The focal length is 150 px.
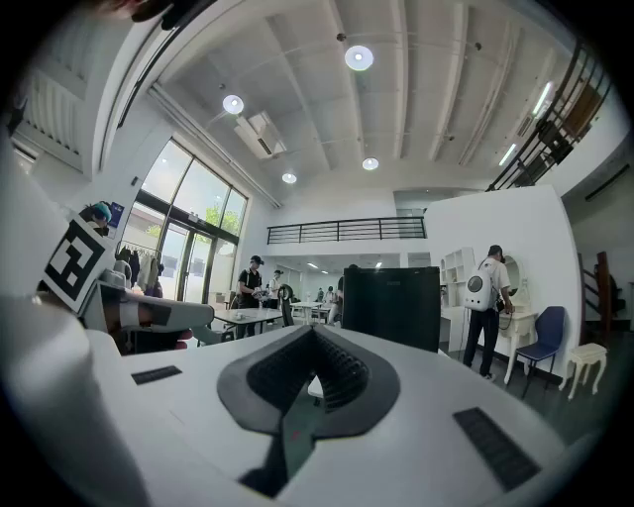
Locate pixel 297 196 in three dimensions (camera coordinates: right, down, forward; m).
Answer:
(-0.784, -2.431, 6.235)

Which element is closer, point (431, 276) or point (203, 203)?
point (431, 276)

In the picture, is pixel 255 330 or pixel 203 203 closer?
pixel 255 330

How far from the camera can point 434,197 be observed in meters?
4.677

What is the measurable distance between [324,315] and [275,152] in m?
5.694

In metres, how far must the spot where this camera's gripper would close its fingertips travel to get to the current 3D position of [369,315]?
0.560

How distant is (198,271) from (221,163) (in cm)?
344.4

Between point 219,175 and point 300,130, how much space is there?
3099 millimetres

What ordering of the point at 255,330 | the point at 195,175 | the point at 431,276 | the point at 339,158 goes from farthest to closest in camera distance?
the point at 339,158, the point at 195,175, the point at 255,330, the point at 431,276

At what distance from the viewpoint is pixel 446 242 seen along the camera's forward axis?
2962mm

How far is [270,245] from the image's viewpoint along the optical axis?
6147mm

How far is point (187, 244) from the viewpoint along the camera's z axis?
11.205ft

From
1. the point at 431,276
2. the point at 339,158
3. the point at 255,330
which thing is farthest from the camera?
the point at 339,158

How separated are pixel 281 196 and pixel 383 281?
6755mm

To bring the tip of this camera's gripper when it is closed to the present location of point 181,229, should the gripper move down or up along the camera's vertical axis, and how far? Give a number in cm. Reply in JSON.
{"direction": "up", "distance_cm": 69.2}

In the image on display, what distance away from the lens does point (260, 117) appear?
3062mm

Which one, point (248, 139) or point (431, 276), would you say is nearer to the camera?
point (431, 276)

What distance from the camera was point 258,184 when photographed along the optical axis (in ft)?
16.800

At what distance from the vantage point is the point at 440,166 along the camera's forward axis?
4.405m

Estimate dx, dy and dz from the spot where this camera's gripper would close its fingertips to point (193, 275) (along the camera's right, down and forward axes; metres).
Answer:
(-3.459, 0.607, 3.432)

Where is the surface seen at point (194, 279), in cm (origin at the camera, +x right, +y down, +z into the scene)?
(-345.4, 77.7, 355.7)

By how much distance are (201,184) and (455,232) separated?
680.2 cm

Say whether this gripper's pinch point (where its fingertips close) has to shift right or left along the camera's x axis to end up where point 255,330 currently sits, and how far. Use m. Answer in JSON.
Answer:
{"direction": "left", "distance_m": 1.119}

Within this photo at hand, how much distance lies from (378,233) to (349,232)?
40.73 inches

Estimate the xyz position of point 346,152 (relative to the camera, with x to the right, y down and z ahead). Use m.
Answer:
(1.152, -3.813, 4.990)

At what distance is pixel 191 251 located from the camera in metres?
3.526

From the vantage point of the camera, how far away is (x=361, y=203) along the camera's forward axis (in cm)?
531.1
